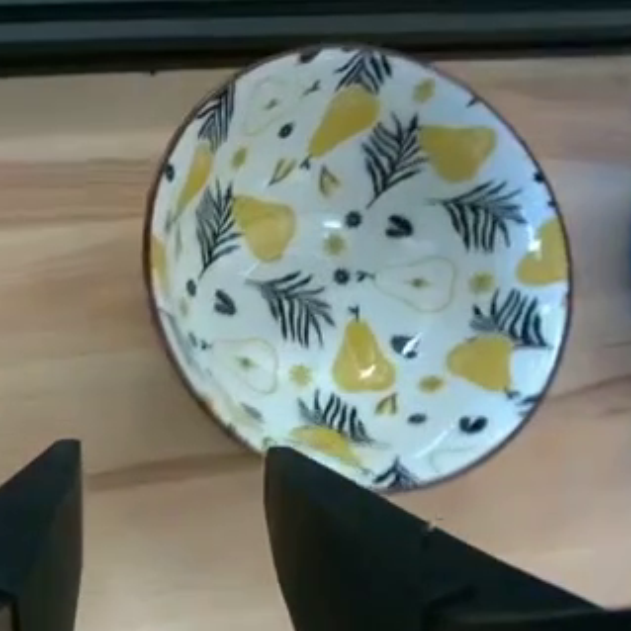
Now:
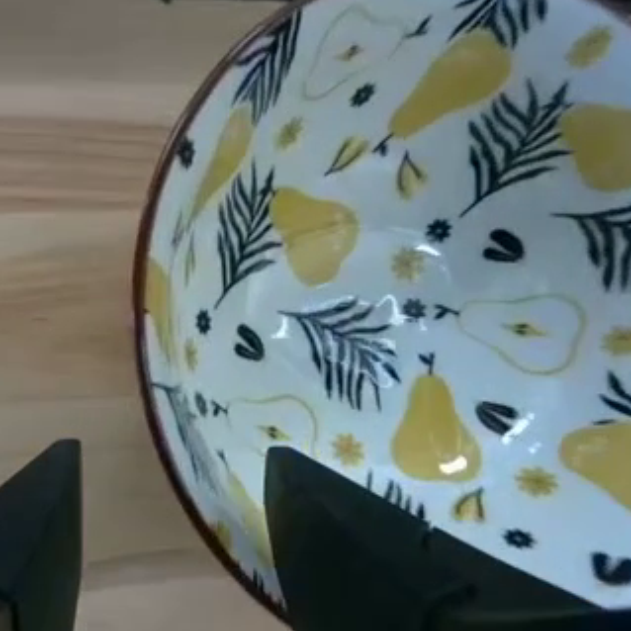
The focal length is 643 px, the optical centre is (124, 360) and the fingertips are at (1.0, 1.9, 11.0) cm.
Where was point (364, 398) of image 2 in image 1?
[311, 339]
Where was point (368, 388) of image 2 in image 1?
[313, 332]
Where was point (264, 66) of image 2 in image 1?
[214, 117]
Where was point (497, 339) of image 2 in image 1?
[401, 291]
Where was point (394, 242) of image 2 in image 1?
[323, 229]
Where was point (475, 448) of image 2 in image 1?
[390, 367]
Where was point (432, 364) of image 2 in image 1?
[357, 313]
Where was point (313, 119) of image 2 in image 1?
[254, 148]
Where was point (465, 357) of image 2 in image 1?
[380, 306]
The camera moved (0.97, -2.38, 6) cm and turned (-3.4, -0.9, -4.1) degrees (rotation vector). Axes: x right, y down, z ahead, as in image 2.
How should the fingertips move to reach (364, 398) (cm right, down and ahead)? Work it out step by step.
In image 1: (311, 339)
Lens distortion: small
Without the rotation = (311, 339) rotated by (3.4, 0.9, 4.1) degrees = (325, 314)
Shift in y = 314 - 398 = -84 px
Pixels from centre = 314 - 360 = -46 px
Depth = (focal length * move down - pixels from centre * move ahead) / shift = (643 * (-2.38) - (-46) * 6) / (-84) = (-1530.34 - (-276)) / (-84) = -1254.34 / (-84) = 14.9 cm
Right of the camera = (x - centre x) * depth / focal length = (364 - 124) * 14.9 / 643 = 5.6 cm
Down from the camera = (y - centre y) * depth / focal length = (398 - 360) * 14.9 / 643 = 0.9 cm
From the fingertips = (right, down, depth) - fingertips = (5.6, 0.9, 14.9) - (1.0, 1.9, 11.0) = (4.6, -1.0, 3.9) cm
Between the fingers? no
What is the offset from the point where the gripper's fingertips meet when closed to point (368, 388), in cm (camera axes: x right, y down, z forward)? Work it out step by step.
In image 1: (313, 332)
Lens distortion: small
Without the rotation = (313, 332) rotated by (3.4, 0.9, 4.1) degrees = (328, 308)
Shift in y = 308 - 388 = -80 px
Pixels from centre = 308 - 360 = -52 px
Depth = (focal length * move down - pixels from centre * move ahead) / shift = (643 * (-2.38) - (-52) * 6) / (-80) = (-1530.34 - (-312)) / (-80) = -1218.34 / (-80) = 15.2 cm
Right of the camera = (x - centre x) * depth / focal length = (368 - 124) * 15.2 / 643 = 5.8 cm
Down from the camera = (y - centre y) * depth / focal length = (388 - 360) * 15.2 / 643 = 0.7 cm
From the fingertips = (right, down, depth) - fingertips = (5.8, 0.7, 15.2) - (1.0, 1.9, 11.0) = (4.8, -1.2, 4.2) cm
Between the fingers? no
